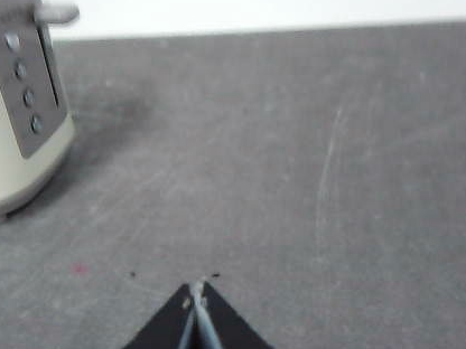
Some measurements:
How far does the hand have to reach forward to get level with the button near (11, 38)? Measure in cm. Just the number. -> 25.5
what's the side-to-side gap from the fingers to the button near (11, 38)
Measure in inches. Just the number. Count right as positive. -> -4.9
